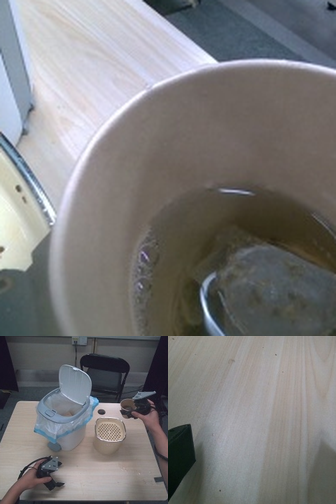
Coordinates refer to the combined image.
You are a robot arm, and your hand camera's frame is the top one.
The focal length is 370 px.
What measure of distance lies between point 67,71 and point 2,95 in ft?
0.371

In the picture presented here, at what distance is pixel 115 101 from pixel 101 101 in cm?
1.3

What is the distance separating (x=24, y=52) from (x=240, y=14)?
1.702m

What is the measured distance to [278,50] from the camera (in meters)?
1.657

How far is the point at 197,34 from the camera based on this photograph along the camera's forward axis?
167.2cm

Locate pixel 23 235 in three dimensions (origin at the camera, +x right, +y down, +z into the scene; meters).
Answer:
(-0.059, 0.028, 0.161)

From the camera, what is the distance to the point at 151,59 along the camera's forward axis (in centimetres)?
40.8

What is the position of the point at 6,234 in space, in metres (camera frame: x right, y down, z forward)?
(-0.066, 0.028, 0.162)

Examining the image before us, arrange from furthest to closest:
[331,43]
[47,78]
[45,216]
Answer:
[331,43], [47,78], [45,216]

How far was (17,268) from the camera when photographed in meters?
0.153

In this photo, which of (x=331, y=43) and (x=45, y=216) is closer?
(x=45, y=216)

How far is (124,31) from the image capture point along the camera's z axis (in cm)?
43.4

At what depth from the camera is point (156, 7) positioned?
1724 millimetres

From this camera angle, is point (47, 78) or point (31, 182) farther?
point (47, 78)

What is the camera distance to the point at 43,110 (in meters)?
0.353

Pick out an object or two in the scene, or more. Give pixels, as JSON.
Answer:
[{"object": "soaked tea bag", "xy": [275, 301]}, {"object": "cup", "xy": [295, 216]}]

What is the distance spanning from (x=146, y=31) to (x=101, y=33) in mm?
49

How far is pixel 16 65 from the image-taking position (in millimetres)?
297
